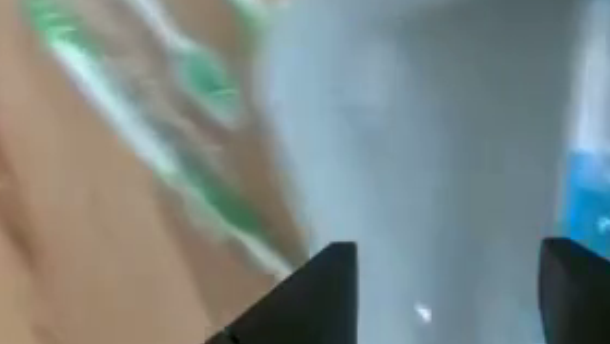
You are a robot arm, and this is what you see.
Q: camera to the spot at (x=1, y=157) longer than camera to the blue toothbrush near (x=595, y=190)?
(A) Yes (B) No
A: A
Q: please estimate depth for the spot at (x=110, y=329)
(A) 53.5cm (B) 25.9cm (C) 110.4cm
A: B
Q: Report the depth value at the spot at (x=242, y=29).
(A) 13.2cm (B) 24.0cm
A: B
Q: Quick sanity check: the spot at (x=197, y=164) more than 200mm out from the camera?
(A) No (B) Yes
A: B
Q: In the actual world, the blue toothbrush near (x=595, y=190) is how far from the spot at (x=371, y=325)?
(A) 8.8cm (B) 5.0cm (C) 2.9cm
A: A
